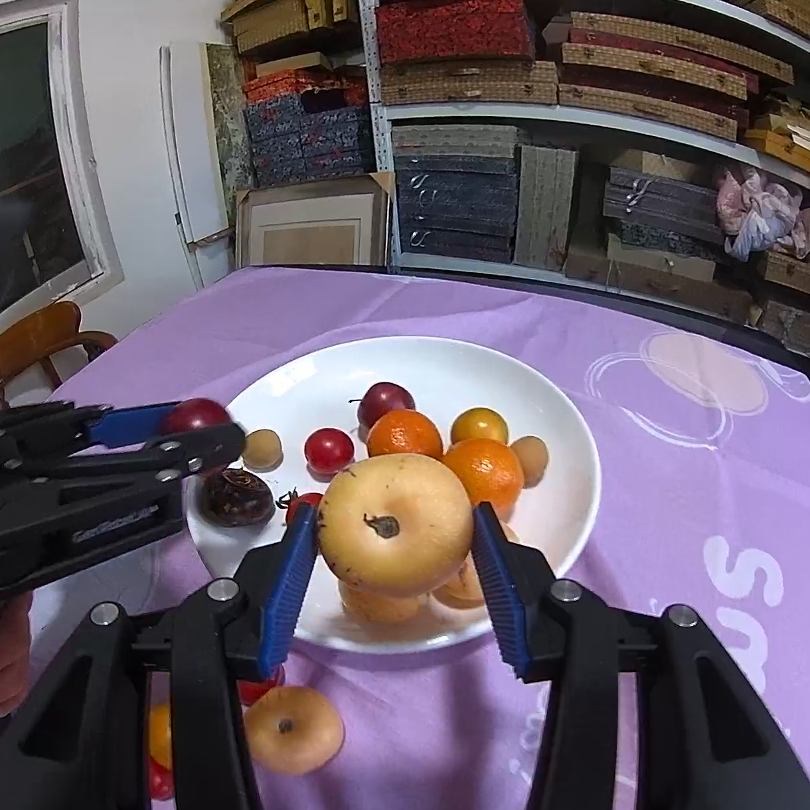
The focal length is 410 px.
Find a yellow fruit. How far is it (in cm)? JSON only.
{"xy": [393, 515], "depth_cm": 11.0}
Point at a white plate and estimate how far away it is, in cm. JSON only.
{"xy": [449, 378], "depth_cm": 32.8}
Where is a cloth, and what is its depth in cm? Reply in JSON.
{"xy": [736, 509], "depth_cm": 21.0}
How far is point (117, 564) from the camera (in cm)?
22.3
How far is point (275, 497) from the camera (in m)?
0.257
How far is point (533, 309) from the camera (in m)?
0.460
